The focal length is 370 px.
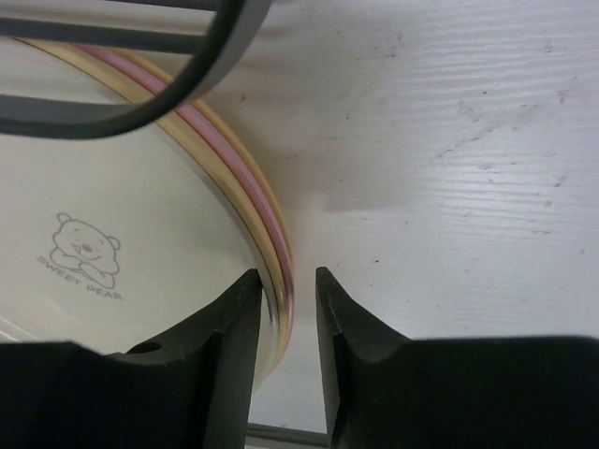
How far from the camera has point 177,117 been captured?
0.132 metres

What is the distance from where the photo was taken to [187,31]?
5.18 inches

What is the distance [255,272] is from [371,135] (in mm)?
72

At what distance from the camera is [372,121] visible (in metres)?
0.144

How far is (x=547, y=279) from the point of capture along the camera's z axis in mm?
168

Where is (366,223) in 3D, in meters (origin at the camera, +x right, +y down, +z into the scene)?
(0.031, -0.002, 0.168)

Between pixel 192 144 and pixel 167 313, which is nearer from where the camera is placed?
pixel 192 144

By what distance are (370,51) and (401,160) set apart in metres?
0.044

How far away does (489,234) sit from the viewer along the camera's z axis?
16.1cm

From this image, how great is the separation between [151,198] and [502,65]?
14.5 cm

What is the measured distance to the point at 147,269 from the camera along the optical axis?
18.2 centimetres

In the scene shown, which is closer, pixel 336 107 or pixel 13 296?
pixel 336 107

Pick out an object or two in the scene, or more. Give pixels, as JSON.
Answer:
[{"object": "rack wire", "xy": [187, 37]}]

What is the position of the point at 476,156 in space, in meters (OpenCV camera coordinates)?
(0.071, -0.028, 0.144)

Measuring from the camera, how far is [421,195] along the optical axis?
15.7 centimetres

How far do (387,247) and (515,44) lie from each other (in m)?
0.095

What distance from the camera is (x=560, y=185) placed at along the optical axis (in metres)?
0.144

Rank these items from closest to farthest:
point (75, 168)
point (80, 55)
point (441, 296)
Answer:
point (80, 55) → point (75, 168) → point (441, 296)
